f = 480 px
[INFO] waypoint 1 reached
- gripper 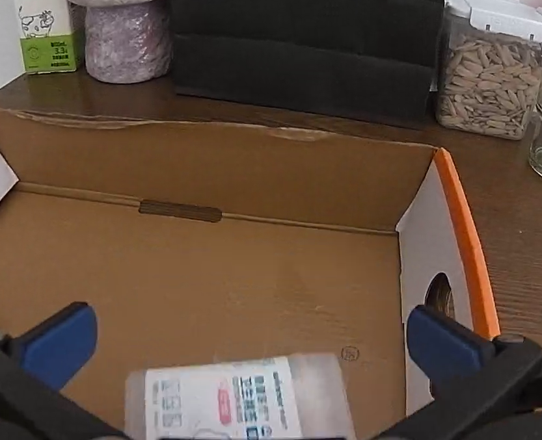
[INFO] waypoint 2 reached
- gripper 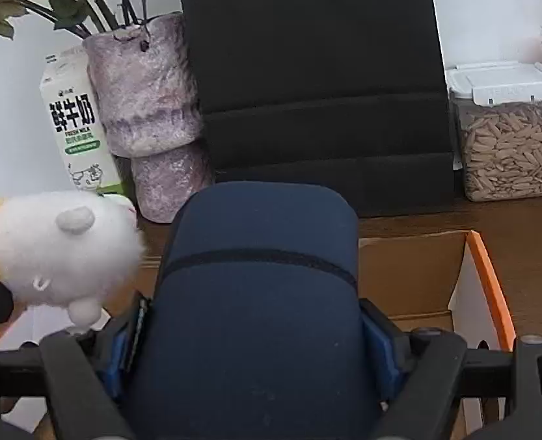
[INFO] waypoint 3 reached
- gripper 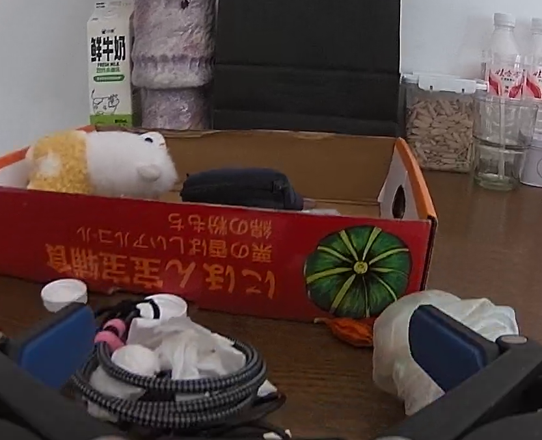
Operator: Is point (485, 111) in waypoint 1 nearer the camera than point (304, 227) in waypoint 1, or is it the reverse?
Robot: For point (485, 111) in waypoint 1 versus point (304, 227) in waypoint 1, closer to the camera is point (304, 227) in waypoint 1.
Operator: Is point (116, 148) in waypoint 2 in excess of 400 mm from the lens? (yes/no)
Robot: yes
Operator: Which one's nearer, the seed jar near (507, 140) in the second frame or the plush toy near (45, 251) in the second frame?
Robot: Between the seed jar near (507, 140) in the second frame and the plush toy near (45, 251) in the second frame, the lens is nearest to the plush toy.
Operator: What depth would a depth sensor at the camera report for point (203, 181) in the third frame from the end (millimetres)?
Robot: Point (203, 181) in the third frame from the end sits 317 mm from the camera.
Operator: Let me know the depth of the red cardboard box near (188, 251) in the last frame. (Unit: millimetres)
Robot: The estimated depth of the red cardboard box near (188, 251) in the last frame from the camera is 277 mm.
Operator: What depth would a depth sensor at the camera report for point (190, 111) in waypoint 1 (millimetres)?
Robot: The estimated depth of point (190, 111) in waypoint 1 from the camera is 464 mm.
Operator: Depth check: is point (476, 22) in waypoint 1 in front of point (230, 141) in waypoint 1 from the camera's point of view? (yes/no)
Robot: no
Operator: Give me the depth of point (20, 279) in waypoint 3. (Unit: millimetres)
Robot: Judging by eye, point (20, 279) in waypoint 3 is 316 mm from the camera.
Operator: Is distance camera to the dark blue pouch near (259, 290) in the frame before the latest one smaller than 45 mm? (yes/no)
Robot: no
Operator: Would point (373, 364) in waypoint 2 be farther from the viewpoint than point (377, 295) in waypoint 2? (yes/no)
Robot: no
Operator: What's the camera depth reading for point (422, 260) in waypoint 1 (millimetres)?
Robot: From where the picture was taken, point (422, 260) in waypoint 1 is about 263 mm away.
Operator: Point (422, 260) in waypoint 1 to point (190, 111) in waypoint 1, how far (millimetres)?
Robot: From point (422, 260) in waypoint 1 to point (190, 111) in waypoint 1 it is 290 mm.
